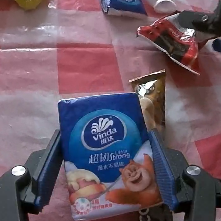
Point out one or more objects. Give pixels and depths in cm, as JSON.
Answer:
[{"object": "tissue pack", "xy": [108, 156], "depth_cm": 10.4}]

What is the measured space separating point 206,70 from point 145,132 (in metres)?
0.151

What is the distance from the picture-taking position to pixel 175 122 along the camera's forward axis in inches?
6.53

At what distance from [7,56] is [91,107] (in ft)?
0.333

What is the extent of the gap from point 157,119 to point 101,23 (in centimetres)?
12.4

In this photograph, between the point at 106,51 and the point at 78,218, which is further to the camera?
the point at 106,51

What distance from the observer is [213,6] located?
12.07 inches

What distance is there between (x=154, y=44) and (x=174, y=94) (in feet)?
0.179

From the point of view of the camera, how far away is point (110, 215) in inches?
3.66

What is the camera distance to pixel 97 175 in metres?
0.100

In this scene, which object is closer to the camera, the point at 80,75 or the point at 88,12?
the point at 80,75

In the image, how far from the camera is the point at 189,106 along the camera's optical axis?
17.8 centimetres

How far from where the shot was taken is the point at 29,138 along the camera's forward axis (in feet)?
0.422

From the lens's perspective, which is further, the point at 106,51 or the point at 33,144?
the point at 106,51

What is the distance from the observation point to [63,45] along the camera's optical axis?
171 mm

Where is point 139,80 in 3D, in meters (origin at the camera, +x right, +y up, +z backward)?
(0.025, 0.025, -0.158)

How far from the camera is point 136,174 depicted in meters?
0.102

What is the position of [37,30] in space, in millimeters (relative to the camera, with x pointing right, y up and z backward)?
(-74, 79, -171)
